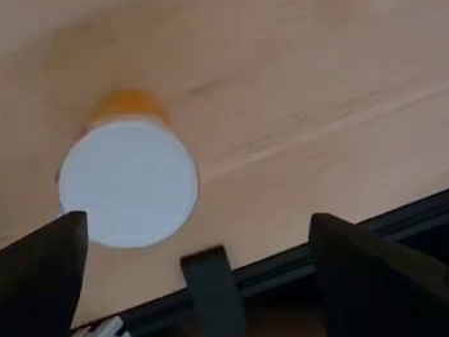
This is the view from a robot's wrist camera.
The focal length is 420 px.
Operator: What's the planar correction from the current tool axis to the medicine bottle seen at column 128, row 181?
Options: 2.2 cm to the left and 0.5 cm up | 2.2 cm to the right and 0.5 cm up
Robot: 2.2 cm to the left and 0.5 cm up
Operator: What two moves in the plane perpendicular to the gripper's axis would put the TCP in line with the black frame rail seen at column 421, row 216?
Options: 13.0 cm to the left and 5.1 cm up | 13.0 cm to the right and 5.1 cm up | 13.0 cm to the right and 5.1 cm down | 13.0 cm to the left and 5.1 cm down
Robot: 13.0 cm to the right and 5.1 cm down
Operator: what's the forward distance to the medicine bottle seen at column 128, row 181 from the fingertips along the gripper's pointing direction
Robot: 2.3 cm
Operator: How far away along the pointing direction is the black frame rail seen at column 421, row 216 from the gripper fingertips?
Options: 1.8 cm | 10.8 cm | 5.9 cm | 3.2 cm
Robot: 10.8 cm
